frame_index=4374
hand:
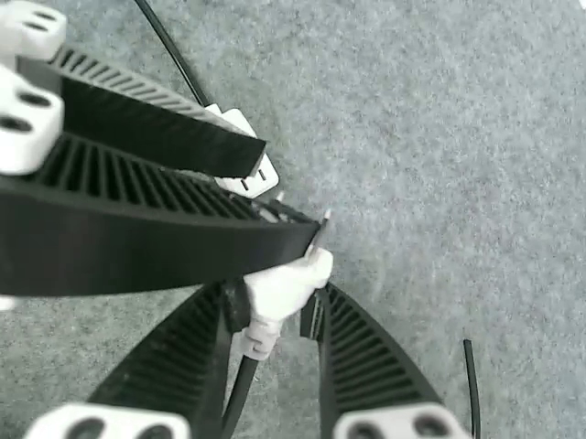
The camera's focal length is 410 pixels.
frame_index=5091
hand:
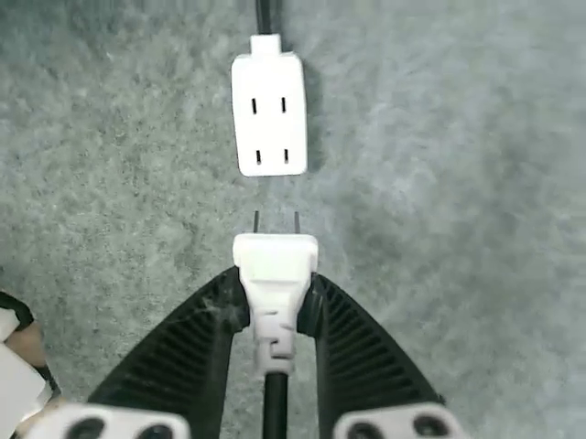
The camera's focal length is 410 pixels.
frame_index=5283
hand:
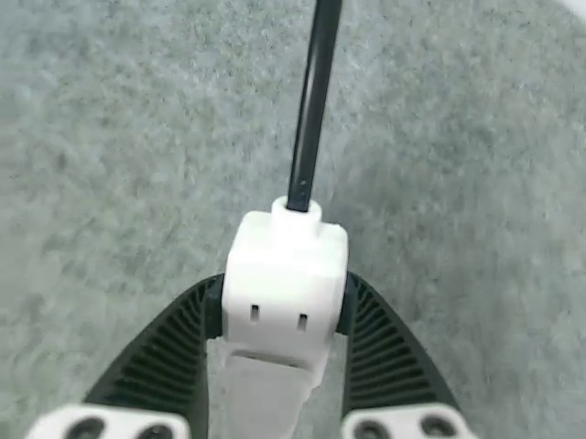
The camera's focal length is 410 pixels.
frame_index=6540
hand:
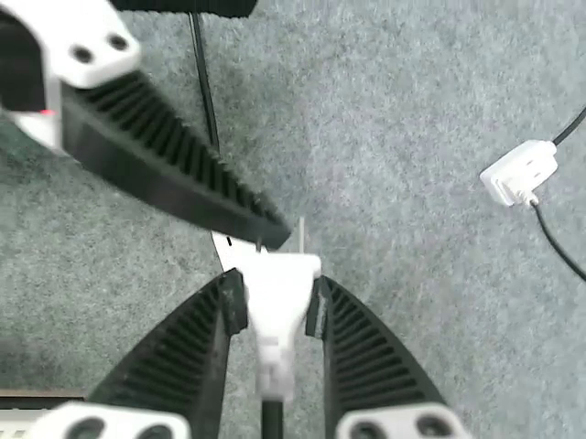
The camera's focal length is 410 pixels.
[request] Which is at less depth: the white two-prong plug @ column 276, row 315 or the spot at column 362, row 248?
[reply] The white two-prong plug @ column 276, row 315.
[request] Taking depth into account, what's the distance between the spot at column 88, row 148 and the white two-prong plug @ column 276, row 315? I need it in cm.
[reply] 6.7 cm.
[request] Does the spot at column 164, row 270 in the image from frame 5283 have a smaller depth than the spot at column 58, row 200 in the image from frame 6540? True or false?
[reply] True.
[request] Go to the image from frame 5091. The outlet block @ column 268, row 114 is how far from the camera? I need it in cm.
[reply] 17.1 cm.
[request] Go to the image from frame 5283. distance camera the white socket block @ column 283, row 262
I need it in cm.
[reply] 11.2 cm.
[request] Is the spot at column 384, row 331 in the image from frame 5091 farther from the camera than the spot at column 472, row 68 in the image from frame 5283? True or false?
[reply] False.
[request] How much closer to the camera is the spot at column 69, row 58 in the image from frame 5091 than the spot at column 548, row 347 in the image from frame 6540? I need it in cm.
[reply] 19.3 cm.
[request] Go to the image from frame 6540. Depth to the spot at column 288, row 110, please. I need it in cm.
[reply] 28.3 cm.
